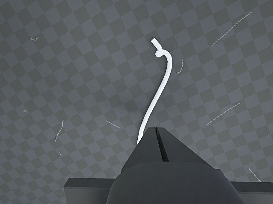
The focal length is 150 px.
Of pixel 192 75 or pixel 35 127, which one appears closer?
pixel 192 75

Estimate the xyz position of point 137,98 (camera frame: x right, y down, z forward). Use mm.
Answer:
(1, -4, 166)

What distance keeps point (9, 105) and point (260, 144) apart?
11.82 inches

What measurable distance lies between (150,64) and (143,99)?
0.129 ft

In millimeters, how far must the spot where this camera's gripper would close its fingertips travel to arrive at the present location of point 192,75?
72

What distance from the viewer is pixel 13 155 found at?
0.633 ft

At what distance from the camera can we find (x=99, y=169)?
0.627 feet

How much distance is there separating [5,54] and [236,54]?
0.807ft

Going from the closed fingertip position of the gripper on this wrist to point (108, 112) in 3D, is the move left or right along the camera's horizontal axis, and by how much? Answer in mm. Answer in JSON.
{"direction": "left", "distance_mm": 51}

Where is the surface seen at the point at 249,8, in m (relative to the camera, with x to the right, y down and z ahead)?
(0.107, -0.089, 0.140)

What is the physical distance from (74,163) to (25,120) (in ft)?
0.265

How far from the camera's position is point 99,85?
0.165 m

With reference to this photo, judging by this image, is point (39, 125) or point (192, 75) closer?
point (192, 75)

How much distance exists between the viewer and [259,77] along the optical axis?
0.154 metres

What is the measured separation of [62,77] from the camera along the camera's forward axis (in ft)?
0.541

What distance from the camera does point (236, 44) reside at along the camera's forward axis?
0.484 feet

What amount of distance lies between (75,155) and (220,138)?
0.586 feet

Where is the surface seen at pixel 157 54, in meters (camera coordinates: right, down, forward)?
(0.021, -0.048, 0.149)

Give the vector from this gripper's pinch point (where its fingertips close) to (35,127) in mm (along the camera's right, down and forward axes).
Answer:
(-142, 5, 45)

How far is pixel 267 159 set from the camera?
0.175 m

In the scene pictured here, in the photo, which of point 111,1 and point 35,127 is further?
point 35,127

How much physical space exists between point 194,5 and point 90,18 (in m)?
0.103

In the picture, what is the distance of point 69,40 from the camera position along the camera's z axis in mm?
155

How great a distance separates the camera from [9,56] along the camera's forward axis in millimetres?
162
